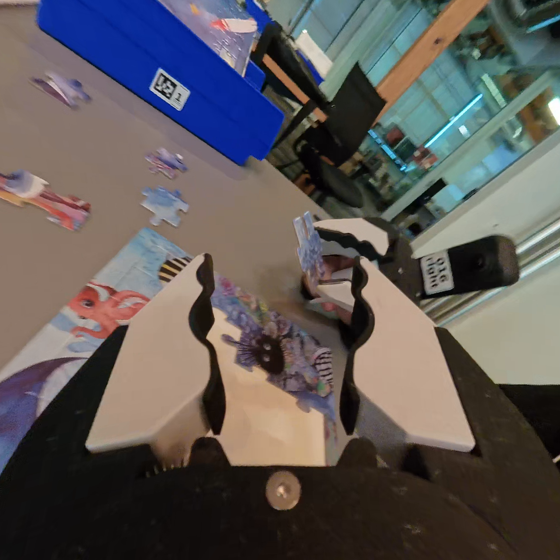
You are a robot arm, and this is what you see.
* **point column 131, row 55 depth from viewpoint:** 0.36 meters
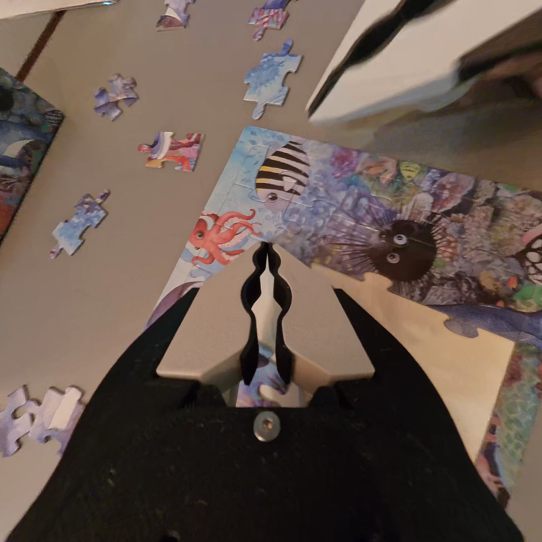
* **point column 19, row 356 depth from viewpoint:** 0.18 meters
